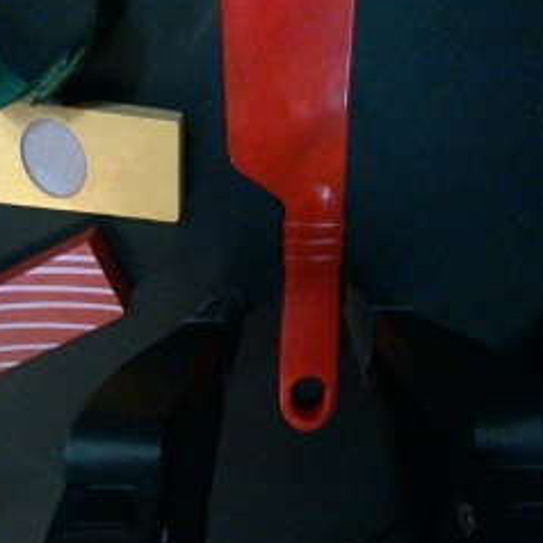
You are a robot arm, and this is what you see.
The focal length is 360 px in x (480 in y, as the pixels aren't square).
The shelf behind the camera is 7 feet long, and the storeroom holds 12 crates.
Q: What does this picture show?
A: A red plastic knife or spatula lies on a dark surface between two black gripper fingers, with a yellow block and a red striped block to the left.
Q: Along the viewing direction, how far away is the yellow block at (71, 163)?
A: 10.4 cm
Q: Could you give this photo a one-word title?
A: Utensils
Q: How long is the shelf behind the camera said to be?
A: 7 feet
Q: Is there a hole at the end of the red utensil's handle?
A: Yes, there is.
